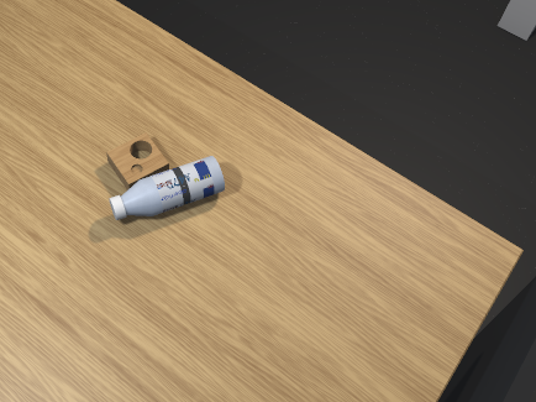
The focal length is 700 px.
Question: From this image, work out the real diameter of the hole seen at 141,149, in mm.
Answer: About 30mm.

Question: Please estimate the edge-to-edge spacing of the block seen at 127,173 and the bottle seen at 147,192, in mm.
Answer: About 6mm.

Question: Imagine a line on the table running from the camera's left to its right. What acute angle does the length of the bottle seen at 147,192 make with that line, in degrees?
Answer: About 26 degrees.

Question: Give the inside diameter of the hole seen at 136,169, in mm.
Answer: About 16mm.

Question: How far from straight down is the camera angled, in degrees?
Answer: About 31 degrees.

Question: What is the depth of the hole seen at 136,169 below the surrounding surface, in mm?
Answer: About 5mm.

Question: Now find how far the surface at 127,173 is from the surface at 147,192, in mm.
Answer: About 58mm.

